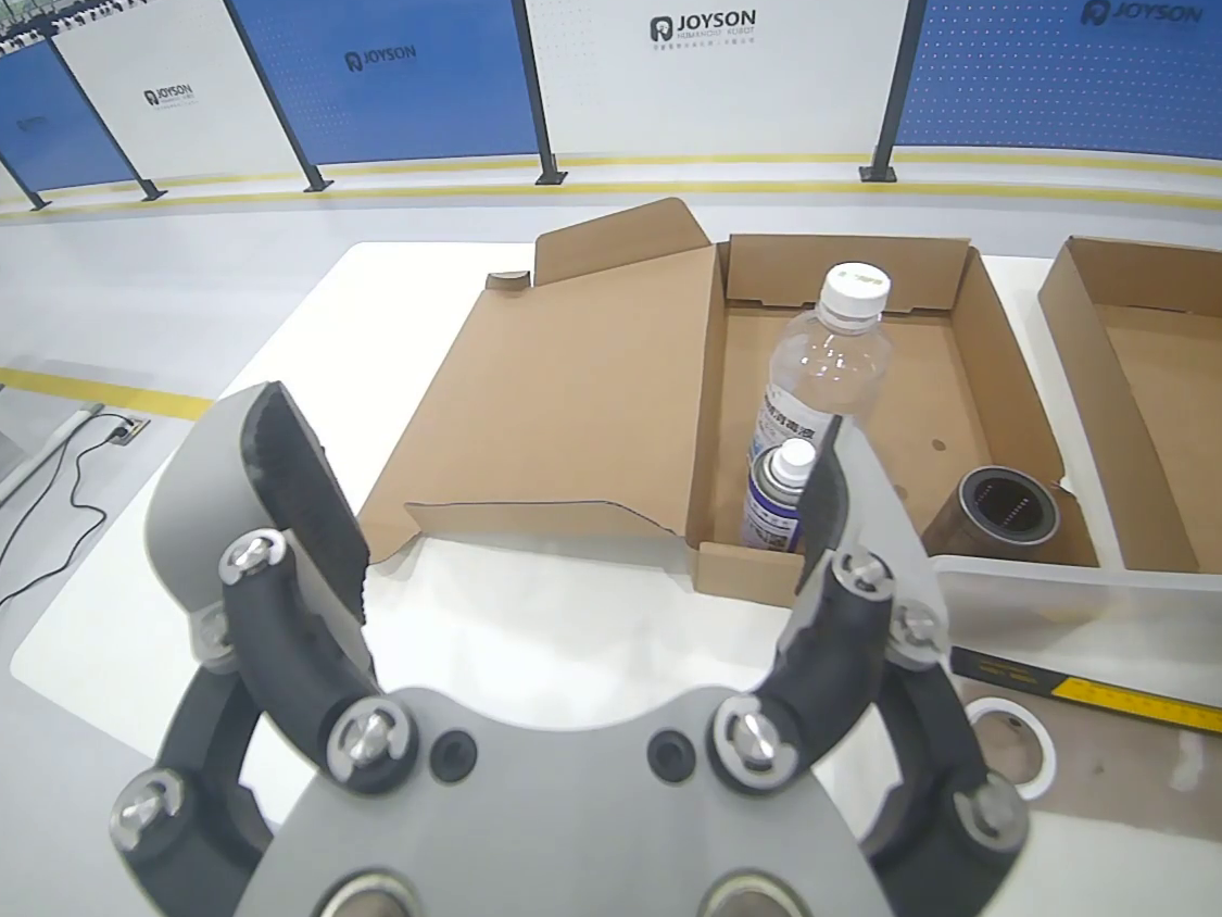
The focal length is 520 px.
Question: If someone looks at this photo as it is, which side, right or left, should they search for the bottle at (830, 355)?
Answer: right

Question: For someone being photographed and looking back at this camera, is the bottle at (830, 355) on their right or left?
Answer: left

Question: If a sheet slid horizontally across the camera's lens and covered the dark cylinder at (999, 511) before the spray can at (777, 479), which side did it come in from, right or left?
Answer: right

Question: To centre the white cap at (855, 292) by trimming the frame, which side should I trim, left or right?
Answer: left

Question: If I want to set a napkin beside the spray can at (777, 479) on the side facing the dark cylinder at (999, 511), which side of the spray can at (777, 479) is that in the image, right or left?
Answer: right

